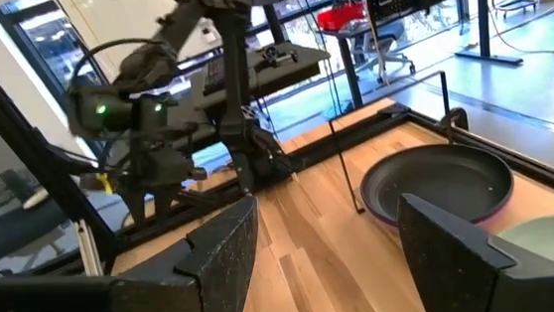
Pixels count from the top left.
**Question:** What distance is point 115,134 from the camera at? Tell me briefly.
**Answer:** The picture puts point 115,134 at a depth of 47.7 cm.

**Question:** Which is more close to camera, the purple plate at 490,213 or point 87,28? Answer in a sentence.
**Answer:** Checking the purple plate at 490,213 against point 87,28, the one with less depth is the purple plate at 490,213.

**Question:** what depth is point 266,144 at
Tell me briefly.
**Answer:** The camera sees point 266,144 at a depth of 69.7 cm.

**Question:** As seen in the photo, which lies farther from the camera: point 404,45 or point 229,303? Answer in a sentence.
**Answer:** Checking point 404,45 against point 229,303, the farther from the camera turns out to be point 404,45.

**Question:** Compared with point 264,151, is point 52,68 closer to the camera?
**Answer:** No

